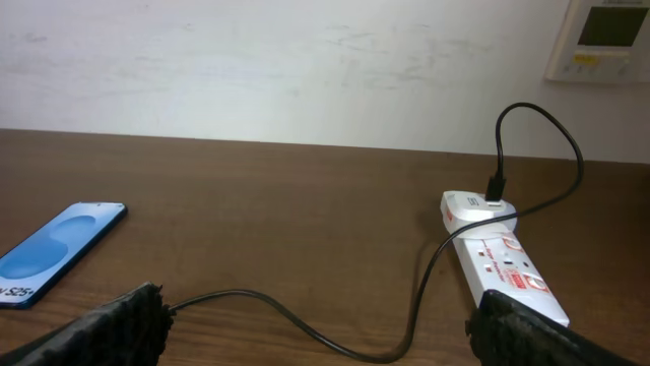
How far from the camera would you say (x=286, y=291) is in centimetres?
31.6

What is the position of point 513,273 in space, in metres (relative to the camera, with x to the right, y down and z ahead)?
(0.179, 0.086, 0.307)

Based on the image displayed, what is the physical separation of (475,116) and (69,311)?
625 millimetres

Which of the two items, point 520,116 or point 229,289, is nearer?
point 229,289

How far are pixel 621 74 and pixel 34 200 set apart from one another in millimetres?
898

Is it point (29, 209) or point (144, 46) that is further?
point (144, 46)

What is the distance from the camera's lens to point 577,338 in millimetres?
64

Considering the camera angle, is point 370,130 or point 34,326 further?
point 370,130

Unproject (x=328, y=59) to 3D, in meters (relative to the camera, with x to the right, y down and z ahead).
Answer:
(0.011, -0.207, 0.557)

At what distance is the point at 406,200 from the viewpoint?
1.535 feet

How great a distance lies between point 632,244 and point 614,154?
0.965 feet

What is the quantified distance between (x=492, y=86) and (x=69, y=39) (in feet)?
2.410

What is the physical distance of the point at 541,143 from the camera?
1.981 ft

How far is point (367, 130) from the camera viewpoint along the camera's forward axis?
24.18 inches

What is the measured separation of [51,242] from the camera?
353 mm

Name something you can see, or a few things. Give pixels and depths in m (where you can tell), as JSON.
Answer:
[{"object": "cable", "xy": [304, 320]}, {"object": "socket", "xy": [504, 258], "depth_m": 0.326}]

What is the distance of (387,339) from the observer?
27.4 centimetres

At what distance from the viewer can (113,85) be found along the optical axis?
0.603 meters
